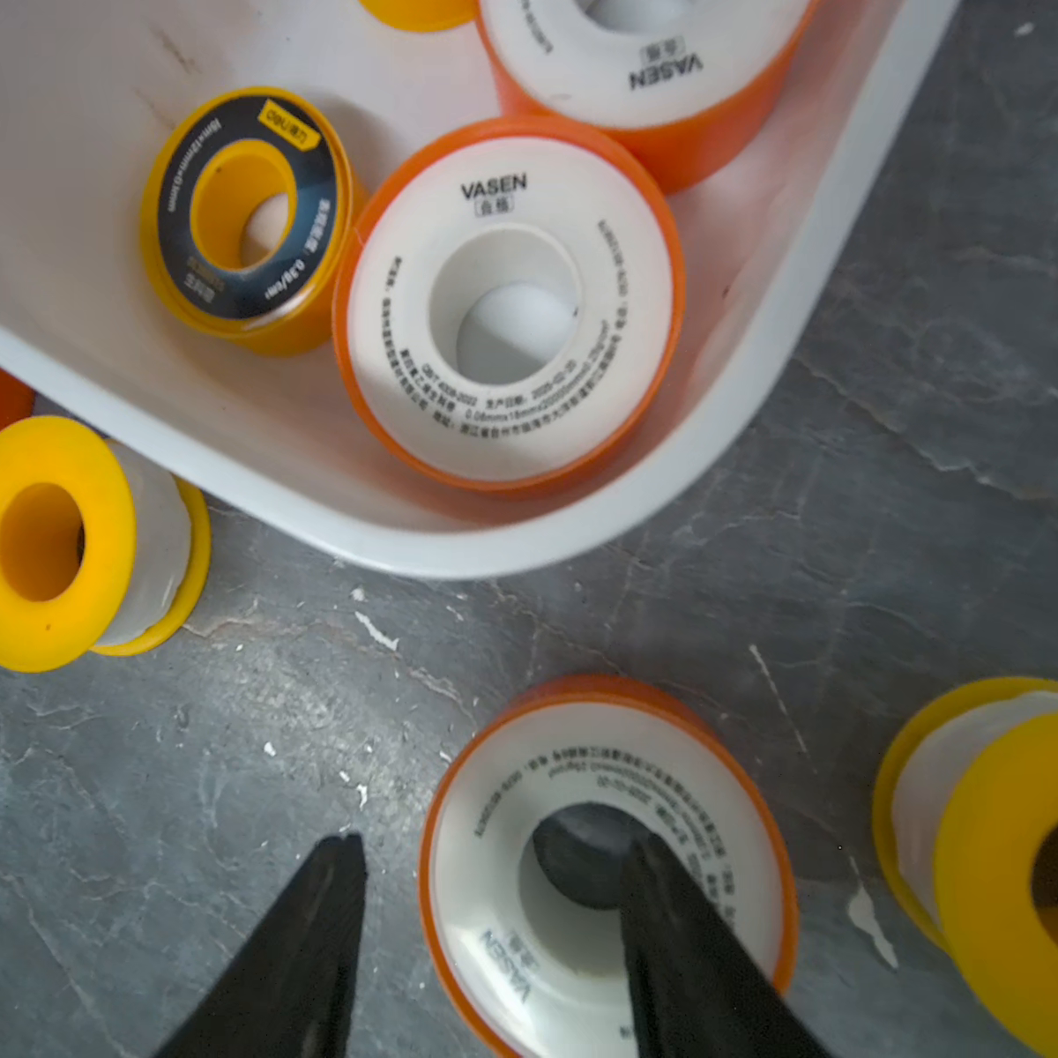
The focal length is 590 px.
Going by the picture, should the yellow black-faced spool at [257, 148] be shifted left or right to make it less off-centre? right
Would 'it's to the left of the orange spool at [521, 204]' be a correct hint for locating the yellow black-faced spool at [257, 148] in this photo? yes
